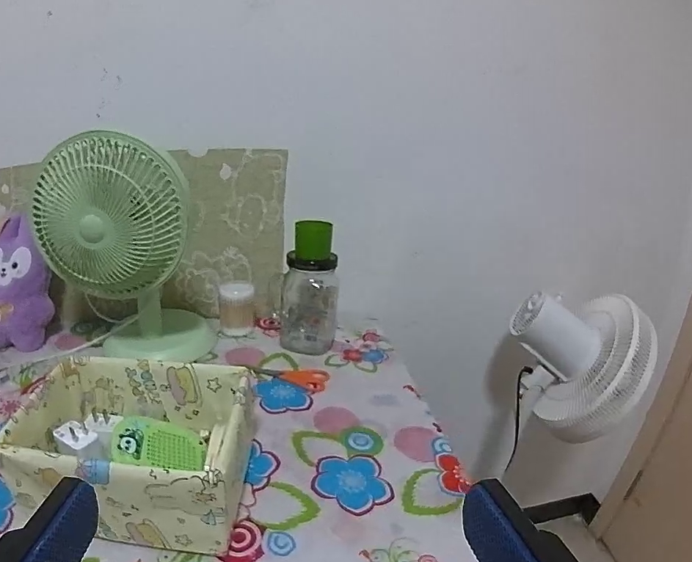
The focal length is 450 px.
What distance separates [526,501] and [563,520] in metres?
0.24

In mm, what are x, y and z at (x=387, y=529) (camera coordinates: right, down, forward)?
(43, 216, 356)

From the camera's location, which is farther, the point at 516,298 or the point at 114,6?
the point at 516,298

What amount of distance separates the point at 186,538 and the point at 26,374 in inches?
16.03

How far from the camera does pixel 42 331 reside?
59.4 cm

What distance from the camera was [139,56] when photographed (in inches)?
23.21

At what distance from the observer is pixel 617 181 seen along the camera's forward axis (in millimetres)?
844

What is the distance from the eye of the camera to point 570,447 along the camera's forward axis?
111.4cm

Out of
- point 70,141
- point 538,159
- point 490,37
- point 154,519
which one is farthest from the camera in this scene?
point 538,159

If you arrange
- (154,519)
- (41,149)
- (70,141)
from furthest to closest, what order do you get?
(41,149)
(70,141)
(154,519)

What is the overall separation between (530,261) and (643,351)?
0.30 m

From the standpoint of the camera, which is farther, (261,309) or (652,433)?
(652,433)

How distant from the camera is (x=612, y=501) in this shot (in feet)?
3.70

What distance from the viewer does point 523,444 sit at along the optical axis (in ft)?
3.50

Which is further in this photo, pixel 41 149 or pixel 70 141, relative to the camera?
pixel 41 149

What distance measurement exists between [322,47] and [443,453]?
60.4 cm

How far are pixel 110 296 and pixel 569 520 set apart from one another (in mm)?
1504

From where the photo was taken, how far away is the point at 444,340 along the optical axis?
0.87 meters

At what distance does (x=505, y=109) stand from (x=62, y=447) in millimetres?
829

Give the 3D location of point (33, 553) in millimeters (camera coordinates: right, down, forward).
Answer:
(-59, 50, 59)

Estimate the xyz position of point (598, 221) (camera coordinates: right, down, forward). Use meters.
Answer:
(0.546, -0.147, 0.864)

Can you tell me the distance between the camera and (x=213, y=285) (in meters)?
0.74

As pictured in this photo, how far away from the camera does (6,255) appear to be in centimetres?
56.4
